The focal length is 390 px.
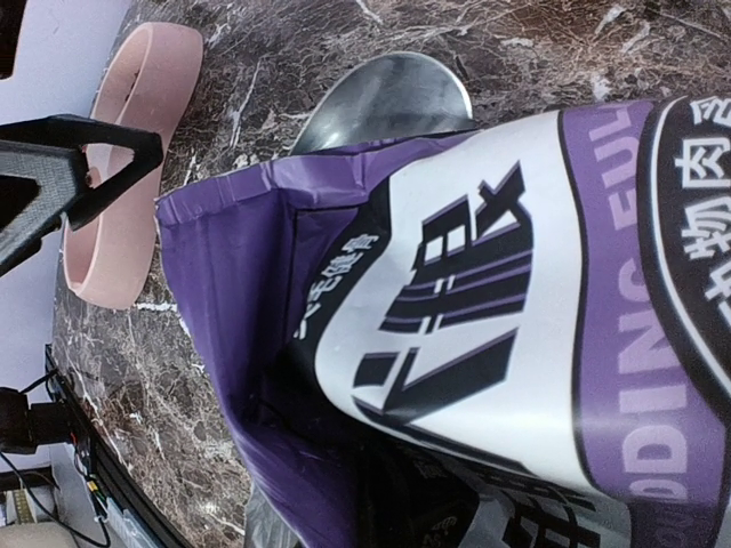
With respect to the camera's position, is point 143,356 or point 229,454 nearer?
point 229,454

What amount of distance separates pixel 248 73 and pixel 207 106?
5.3cm

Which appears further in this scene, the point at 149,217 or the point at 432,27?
the point at 149,217

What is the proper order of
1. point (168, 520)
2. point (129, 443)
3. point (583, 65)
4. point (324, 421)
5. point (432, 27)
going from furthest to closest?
point (129, 443), point (168, 520), point (432, 27), point (583, 65), point (324, 421)

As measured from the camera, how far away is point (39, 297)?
550 mm

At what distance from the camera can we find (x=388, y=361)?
7.3 centimetres

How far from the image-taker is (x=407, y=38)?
0.190m

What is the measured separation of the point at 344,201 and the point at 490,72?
11.6cm

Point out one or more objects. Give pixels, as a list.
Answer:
- bag (480, 297)

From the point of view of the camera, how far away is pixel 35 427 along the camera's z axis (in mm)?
391

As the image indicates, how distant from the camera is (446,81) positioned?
16.6cm

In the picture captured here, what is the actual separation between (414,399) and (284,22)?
0.941 ft

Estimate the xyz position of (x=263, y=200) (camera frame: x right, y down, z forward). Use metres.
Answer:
(-0.026, -0.021, 0.108)

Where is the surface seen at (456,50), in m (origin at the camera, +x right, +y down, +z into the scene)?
(0.052, -0.114, 0.173)

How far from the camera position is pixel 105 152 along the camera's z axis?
298mm

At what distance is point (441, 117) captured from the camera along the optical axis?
0.164m

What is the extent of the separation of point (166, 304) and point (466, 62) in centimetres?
28.1

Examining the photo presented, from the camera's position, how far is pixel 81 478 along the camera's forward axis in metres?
0.441
